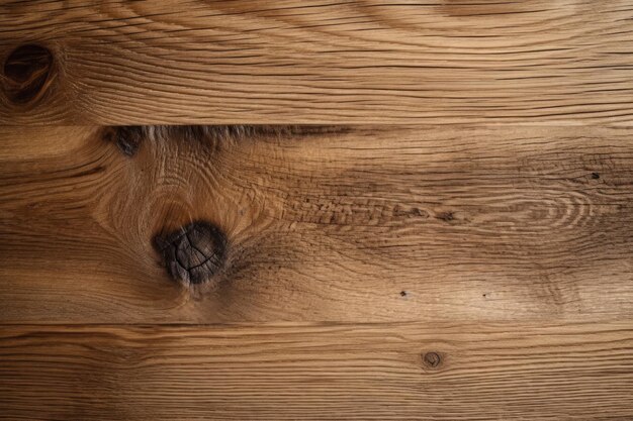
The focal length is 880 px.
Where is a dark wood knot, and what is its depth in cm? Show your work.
Pixel: (193, 251)
Endpoints: (163, 256), (225, 246)
Size in the image = √((225 - 163)² + (256 - 246)²) = 63 px
Physical size ≈ 3.6 cm
Distance from the camera = focal length · physical size / size in the image = 880 · 3.6 / 63 = 50.3 cm
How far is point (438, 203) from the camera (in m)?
0.501
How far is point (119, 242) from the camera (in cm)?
50.4
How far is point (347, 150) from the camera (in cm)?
50.2
